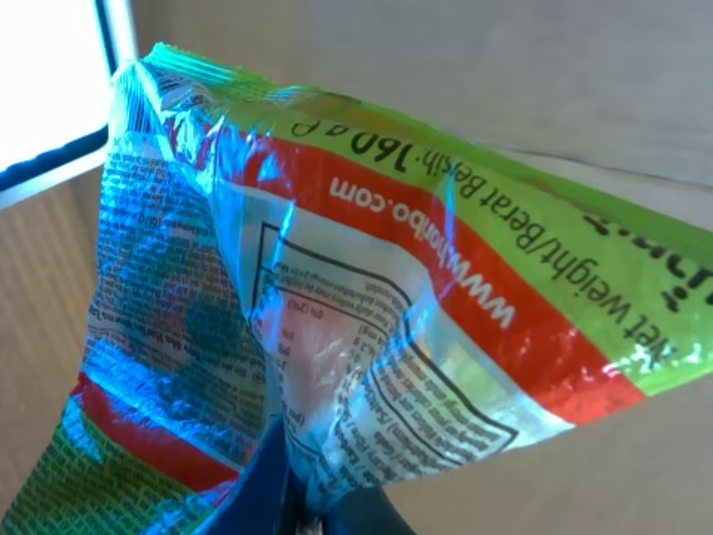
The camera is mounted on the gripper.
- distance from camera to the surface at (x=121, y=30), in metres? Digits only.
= 0.145
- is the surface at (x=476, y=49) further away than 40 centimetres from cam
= No
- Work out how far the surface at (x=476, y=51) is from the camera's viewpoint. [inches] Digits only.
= 7.6
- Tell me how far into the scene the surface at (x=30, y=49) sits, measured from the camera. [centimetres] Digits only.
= 12.5
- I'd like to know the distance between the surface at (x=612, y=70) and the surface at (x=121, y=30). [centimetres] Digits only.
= 17.5
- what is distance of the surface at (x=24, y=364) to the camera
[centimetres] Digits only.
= 25.0
